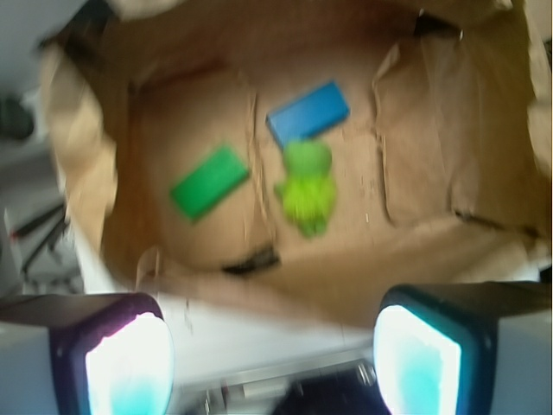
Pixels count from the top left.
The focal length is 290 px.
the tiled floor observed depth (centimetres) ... not in view
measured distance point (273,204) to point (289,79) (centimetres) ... 11.0
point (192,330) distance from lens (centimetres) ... 25.4
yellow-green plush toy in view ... yes
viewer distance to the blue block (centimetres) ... 23.4
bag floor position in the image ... (405,156)
